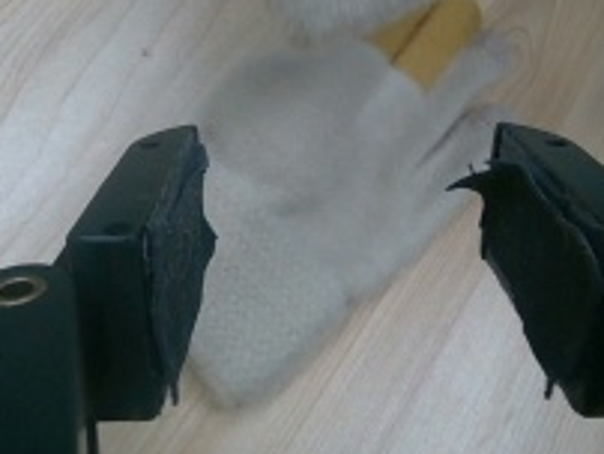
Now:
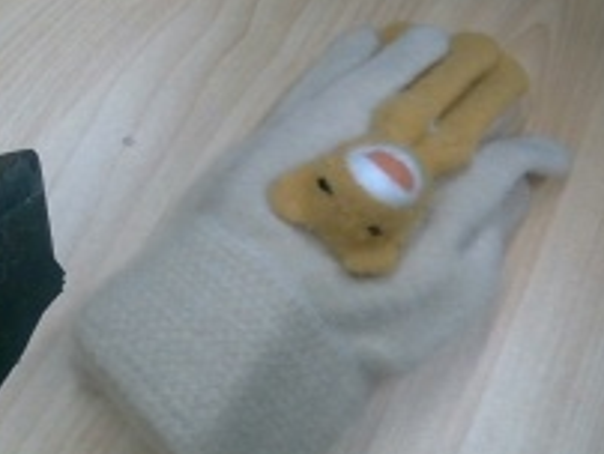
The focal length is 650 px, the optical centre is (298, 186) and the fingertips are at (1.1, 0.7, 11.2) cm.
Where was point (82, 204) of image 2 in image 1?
[100, 105]
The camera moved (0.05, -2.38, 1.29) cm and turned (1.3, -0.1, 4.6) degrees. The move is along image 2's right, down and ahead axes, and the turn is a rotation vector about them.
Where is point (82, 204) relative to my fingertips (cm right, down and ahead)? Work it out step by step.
Match in image 1: (100, 105)
Lens distortion: small
Without the rotation = (100, 105) rotated by (-1.3, 0.1, -4.6) degrees = (96, 136)
Disparity in y = 136 − 204 = -68 px
Pixels from centre = 136 − 186 = -50 px
Depth = (focal length × move down − pixels from centre × move ahead) / disparity = (650 × (-2.38) − (-50) × 1.29) / (-68) = (-1547 − (-64.5)) / (-68) = -1482.5 / (-68) = 21.8 cm
Right of the camera = (x − centre x) × depth / focal length = (82 − 298) × 21.8 / 650 = -7.2 cm
Down from the camera = (y − centre y) × depth / focal length = (204 − 186) × 21.8 / 650 = 0.6 cm
From the fingertips = (right, down, depth) − fingertips = (-7.2, 0.6, 21.8) − (1.1, 0.7, 11.2) = (-8.3, -0.1, 10.6) cm
Would closing now pinch that exact spot? no
